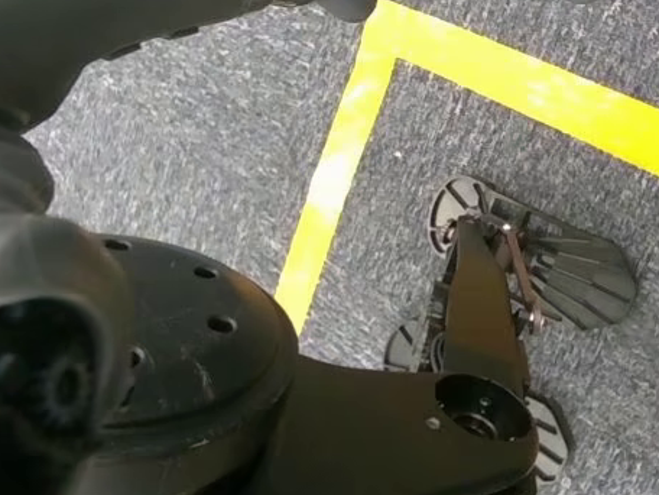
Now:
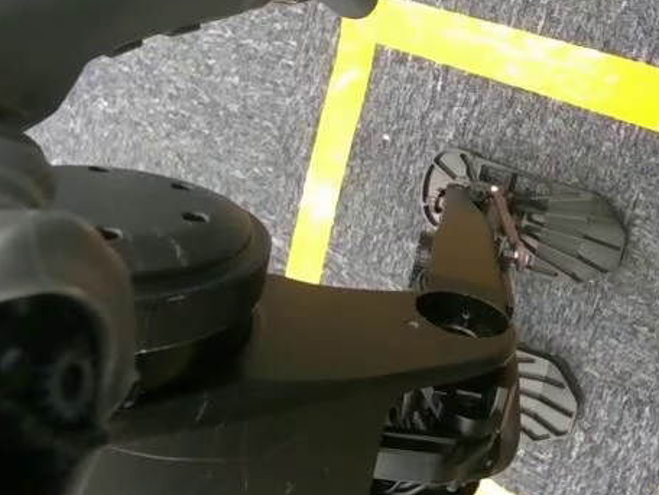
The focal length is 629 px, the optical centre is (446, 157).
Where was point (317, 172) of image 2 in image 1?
[321, 180]
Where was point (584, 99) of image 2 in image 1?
[608, 143]
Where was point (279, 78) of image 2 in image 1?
[293, 79]
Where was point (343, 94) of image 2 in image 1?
[357, 104]
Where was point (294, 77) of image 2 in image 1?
[308, 80]
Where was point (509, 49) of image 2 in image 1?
[535, 82]
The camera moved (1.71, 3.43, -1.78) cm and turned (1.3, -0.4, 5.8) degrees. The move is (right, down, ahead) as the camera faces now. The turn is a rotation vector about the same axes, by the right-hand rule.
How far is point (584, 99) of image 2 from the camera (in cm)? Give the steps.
In image 1: (608, 143)
Lens distortion: small
With the camera's turn undone = (608, 143) rotated by (-1.3, 0.4, -5.8) degrees = (611, 141)
Disparity in y = 141 - 99 = 42 px
Pixels from centre = 141 - 157 = -16 px
Depth = (focal length × move down - pixels from centre × move ahead) / disparity = (629 × 3.43 - (-16) × (-1.78)) / 42 = (2157.47 - 28.48) / 42 = 2128.99 / 42 = 50.7 cm
